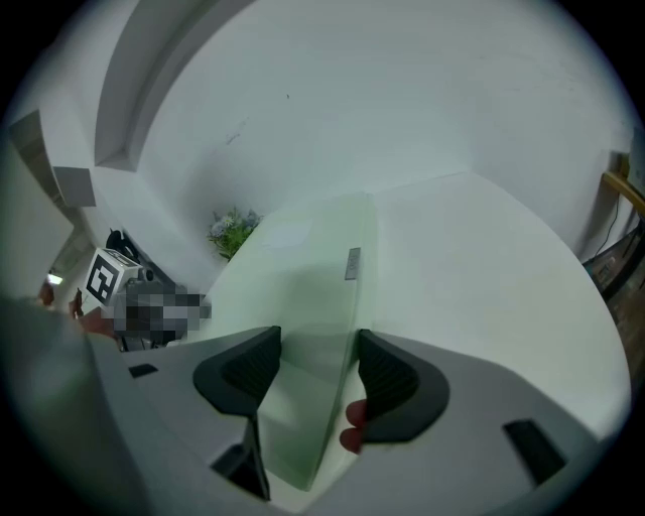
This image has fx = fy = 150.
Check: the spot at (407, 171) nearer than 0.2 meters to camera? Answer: no
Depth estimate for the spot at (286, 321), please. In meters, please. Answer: 0.106 meters
